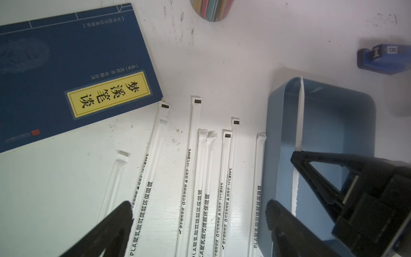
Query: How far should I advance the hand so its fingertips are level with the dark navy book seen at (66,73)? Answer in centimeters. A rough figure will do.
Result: Around 12 cm to go.
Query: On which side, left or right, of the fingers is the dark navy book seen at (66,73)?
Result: I'm going with left.
